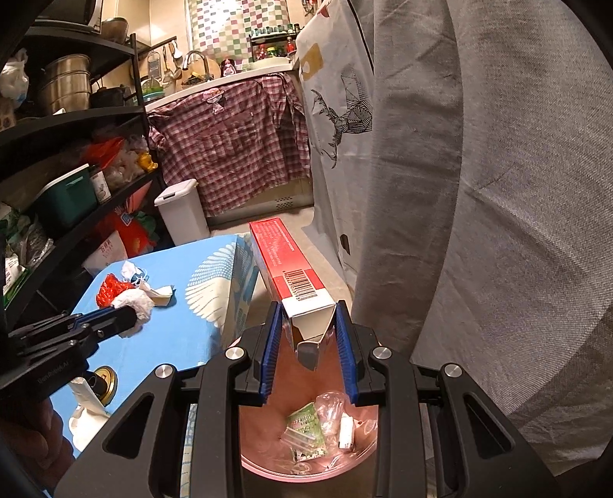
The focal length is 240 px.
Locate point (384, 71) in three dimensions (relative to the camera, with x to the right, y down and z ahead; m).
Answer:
(0.085, -0.195, 0.198)

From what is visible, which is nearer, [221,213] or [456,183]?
[456,183]

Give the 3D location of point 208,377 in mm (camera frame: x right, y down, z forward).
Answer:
(-30, 40, 62)

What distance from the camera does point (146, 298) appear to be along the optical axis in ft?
0.54

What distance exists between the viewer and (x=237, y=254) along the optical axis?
19.86 inches

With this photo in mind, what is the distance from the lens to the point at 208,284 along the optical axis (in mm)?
400

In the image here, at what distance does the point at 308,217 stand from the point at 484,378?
1.19 metres

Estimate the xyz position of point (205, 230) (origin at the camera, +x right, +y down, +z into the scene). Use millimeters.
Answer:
(-539, -98, 1191)

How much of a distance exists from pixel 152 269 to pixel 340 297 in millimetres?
567

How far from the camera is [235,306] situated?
1.351 ft

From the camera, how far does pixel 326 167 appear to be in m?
0.55

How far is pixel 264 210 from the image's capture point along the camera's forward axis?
137.5cm

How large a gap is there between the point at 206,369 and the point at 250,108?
1.22 metres

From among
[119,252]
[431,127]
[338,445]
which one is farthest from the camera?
[119,252]

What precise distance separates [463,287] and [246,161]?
1.16m

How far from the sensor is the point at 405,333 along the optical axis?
1.085ft

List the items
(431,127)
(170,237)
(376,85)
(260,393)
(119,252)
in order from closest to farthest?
1. (260,393)
2. (431,127)
3. (376,85)
4. (119,252)
5. (170,237)

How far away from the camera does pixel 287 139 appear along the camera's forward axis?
110.8 cm

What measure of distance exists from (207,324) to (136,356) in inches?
5.46

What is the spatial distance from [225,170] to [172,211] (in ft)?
1.13

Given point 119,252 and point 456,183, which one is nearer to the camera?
point 456,183

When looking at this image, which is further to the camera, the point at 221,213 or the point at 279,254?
the point at 221,213

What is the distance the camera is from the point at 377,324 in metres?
0.36
